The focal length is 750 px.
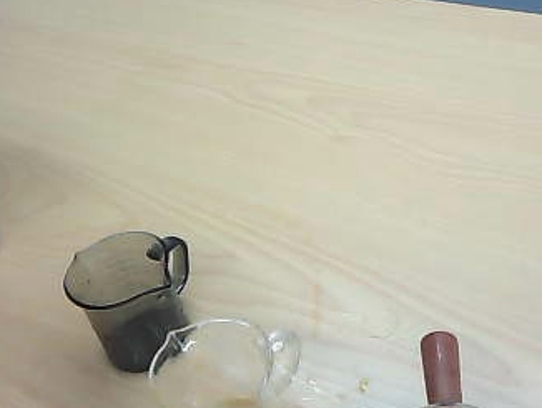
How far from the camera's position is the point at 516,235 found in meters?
0.474

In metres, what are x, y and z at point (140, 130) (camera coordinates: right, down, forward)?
(-0.111, -0.063, 0.647)

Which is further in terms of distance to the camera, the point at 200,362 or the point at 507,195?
the point at 507,195

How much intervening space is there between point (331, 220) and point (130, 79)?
29.8 centimetres

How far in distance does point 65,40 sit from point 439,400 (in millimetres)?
602

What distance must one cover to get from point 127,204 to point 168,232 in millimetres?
53

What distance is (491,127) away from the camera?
56.0cm

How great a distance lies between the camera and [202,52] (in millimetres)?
734

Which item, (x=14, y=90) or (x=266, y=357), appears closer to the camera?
(x=266, y=357)

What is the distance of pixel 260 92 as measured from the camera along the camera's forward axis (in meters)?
0.659

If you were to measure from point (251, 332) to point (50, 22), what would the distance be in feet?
1.757

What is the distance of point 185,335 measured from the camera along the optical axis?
460mm

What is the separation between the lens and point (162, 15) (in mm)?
813

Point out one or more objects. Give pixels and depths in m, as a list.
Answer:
- tabletop (469, 187): 0.516 m

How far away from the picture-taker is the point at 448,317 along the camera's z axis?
0.437 meters

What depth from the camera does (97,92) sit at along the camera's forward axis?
2.333 feet

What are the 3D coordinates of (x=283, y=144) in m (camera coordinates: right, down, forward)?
(0.010, -0.047, 0.594)

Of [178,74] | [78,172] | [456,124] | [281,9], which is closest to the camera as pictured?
[456,124]
